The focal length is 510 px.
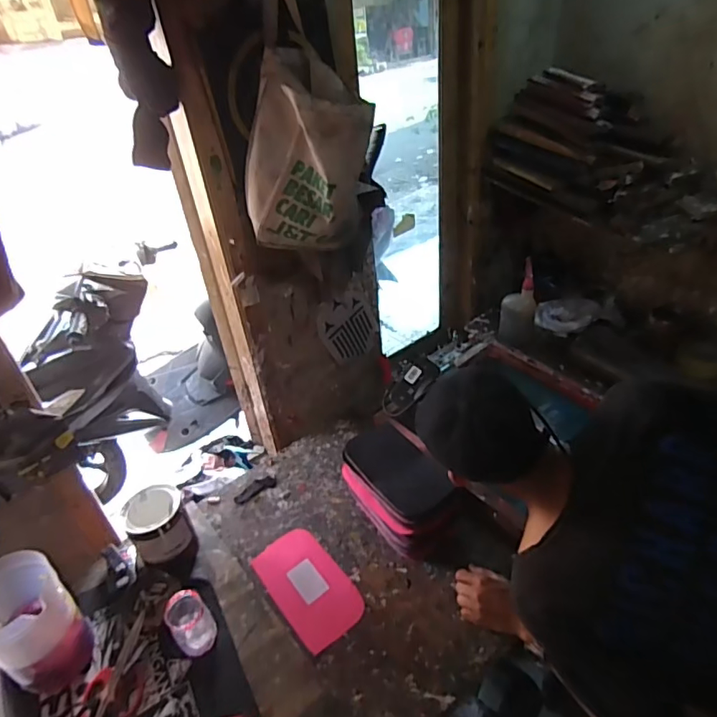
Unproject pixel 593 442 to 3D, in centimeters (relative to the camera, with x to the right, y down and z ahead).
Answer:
(37.5, 13.3, 80.4)

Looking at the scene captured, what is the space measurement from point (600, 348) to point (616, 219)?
1.559 ft

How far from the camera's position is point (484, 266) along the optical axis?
162.3 cm

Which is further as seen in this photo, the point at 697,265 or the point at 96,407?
the point at 96,407

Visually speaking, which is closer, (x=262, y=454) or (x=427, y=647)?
(x=427, y=647)

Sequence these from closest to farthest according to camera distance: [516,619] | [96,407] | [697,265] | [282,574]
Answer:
[516,619] → [282,574] → [697,265] → [96,407]

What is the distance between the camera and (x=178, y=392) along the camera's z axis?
213.8 cm

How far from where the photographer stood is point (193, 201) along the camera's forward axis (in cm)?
104.6

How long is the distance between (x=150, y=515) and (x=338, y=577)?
0.388 m

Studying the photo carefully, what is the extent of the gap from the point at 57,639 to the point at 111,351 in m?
0.845

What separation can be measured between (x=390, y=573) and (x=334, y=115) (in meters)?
0.832

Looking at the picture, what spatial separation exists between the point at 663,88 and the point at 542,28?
367mm

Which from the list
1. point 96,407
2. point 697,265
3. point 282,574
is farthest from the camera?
point 96,407

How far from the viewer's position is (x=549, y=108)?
4.143 ft

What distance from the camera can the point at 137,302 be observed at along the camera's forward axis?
151.9 centimetres

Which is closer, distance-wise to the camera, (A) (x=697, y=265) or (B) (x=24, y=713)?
(B) (x=24, y=713)

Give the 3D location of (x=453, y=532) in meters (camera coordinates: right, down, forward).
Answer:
(0.190, 0.342, 1.021)

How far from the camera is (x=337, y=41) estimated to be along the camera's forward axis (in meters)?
0.985

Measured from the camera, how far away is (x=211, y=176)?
3.070 feet

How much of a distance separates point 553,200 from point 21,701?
1518 mm

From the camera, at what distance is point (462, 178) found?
1.464 meters

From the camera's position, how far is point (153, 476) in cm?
219.0

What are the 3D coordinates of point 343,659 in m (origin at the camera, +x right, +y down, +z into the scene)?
(-0.024, 0.501, 0.883)
